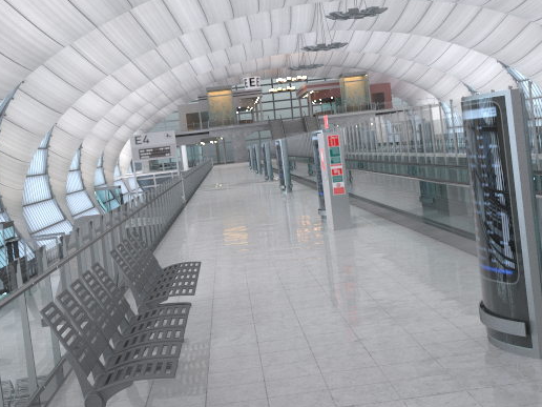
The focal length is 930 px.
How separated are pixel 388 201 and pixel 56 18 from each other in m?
30.8

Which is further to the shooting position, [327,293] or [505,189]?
[327,293]

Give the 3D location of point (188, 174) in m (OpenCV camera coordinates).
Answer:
(-3.41, -1.23, 38.77)

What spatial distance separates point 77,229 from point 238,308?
188 centimetres

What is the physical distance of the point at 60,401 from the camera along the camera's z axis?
6.96 metres

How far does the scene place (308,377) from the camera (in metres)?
6.77

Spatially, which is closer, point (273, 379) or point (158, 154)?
point (273, 379)

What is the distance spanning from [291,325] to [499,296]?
2500 mm

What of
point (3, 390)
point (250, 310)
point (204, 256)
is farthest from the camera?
point (204, 256)

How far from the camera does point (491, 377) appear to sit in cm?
618

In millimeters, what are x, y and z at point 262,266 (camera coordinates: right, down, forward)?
(-122, 886, 13259)

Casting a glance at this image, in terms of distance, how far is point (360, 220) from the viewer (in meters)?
18.7

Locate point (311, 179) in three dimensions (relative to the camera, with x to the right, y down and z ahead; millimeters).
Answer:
(1516, -907, 34736)

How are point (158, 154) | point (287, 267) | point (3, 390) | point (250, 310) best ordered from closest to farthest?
1. point (3, 390)
2. point (250, 310)
3. point (287, 267)
4. point (158, 154)

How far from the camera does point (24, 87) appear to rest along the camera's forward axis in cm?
6170

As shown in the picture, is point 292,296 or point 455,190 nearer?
point 292,296

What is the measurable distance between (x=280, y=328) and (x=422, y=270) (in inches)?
119

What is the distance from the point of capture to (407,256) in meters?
12.6

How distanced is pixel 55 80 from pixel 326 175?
160 ft

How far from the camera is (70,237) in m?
9.31

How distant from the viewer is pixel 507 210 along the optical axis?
6.53m

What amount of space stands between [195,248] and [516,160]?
10940mm

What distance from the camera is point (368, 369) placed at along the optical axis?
6.77 m
